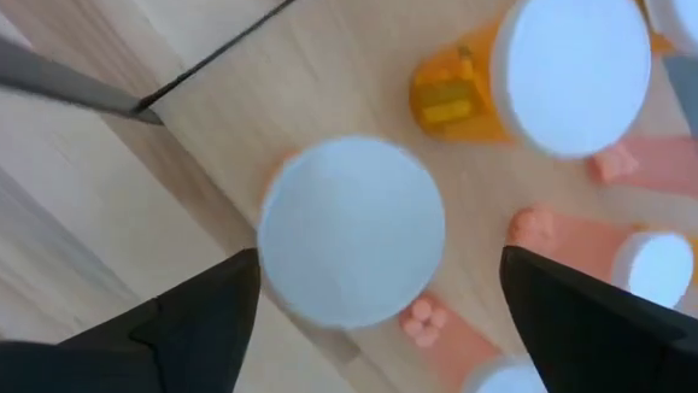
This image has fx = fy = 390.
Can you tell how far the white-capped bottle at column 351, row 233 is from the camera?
8.8 cm.
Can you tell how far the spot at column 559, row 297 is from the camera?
8.2 cm.
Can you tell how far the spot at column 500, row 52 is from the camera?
9.4 cm.
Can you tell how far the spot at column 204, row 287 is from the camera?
7.8 cm.
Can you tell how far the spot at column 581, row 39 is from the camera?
9.5 cm.
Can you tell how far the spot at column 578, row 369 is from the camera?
7.7 cm.
